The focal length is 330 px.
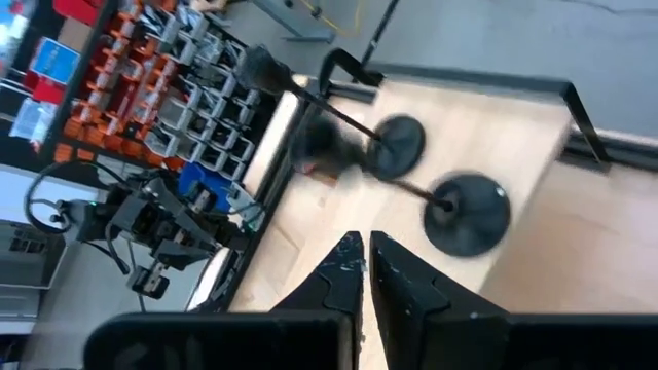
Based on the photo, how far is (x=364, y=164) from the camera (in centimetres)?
36.2

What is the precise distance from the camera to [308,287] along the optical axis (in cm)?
6.7

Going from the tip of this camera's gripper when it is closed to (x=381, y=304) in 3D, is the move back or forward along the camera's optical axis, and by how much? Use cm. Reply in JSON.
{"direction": "back", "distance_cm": 2.3}

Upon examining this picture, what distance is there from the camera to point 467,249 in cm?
25.3

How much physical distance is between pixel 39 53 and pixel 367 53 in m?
1.73

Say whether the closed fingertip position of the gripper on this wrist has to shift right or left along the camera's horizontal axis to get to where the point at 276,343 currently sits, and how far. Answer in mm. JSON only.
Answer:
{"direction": "left", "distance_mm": 16}

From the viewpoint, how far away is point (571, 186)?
1.138 ft

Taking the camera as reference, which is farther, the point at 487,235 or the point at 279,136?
the point at 279,136

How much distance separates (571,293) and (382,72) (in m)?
0.29

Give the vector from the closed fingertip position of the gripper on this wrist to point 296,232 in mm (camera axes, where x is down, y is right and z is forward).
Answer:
(70, -77, 540)

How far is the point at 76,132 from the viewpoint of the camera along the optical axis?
2.14 m

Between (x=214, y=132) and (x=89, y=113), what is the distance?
2.270 feet

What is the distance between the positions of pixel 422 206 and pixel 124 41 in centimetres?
211.1

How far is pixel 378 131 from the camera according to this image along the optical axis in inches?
13.29

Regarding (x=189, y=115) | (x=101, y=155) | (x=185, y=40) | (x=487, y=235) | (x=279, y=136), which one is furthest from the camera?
(x=101, y=155)

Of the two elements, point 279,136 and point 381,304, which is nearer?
point 381,304

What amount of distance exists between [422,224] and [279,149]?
0.52 meters

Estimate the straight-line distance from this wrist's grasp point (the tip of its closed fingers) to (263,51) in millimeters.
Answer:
172

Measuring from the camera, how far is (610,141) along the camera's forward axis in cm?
31.7

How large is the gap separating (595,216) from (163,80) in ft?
7.12

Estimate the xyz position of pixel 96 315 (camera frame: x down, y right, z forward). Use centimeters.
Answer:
(134.1, -247.2, 345.8)

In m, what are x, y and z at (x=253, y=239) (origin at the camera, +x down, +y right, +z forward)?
(0.114, -0.168, 0.722)

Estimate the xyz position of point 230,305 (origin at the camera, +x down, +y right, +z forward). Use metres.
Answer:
(0.264, -0.223, 0.739)

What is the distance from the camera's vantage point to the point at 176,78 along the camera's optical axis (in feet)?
6.65

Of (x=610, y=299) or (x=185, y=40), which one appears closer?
(x=610, y=299)

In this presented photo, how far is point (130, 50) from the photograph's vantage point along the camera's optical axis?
6.135 feet

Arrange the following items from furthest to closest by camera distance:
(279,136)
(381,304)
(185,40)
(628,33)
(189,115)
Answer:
1. (189,115)
2. (185,40)
3. (628,33)
4. (279,136)
5. (381,304)
